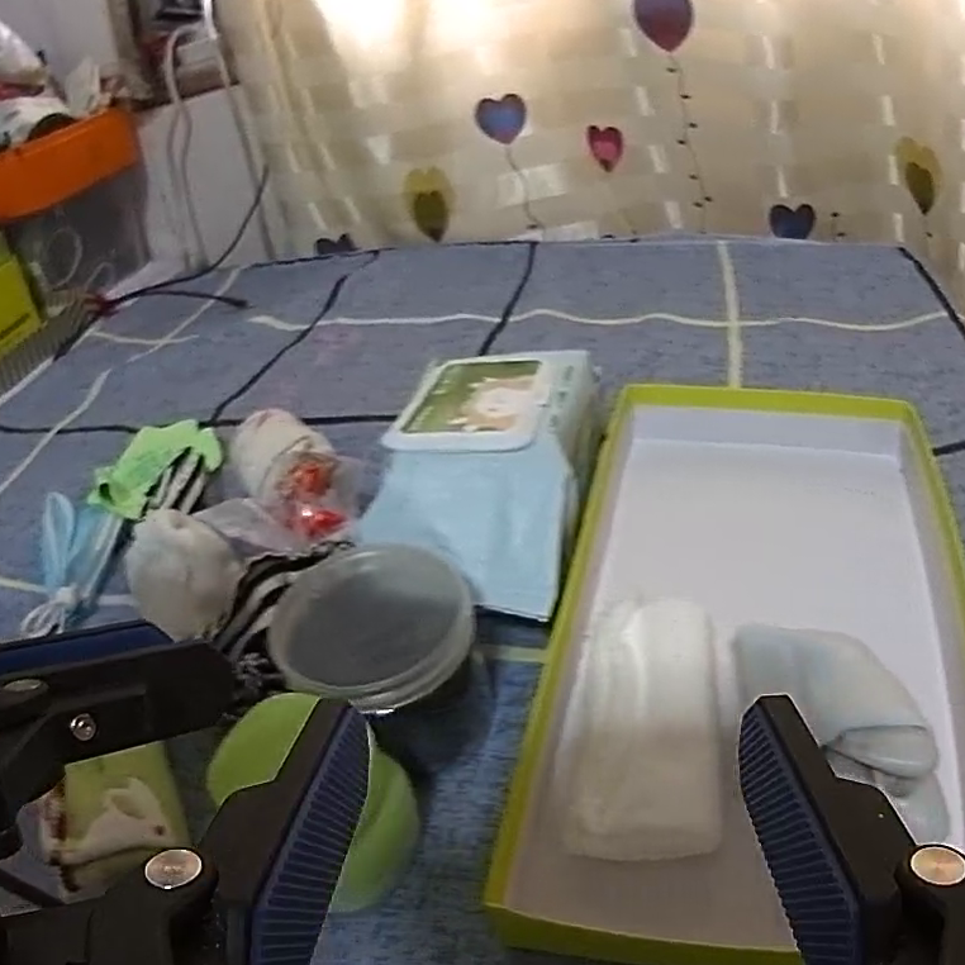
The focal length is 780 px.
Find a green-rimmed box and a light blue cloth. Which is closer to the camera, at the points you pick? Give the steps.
Green-rimmed box: pixel (757, 504), depth ≈ 36.9 cm
Light blue cloth: pixel (490, 510), depth ≈ 29.8 cm
Depths: 29.8 < 36.9
Answer: light blue cloth
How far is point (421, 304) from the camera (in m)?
0.603
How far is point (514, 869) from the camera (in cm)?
21.5
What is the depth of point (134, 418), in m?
0.512
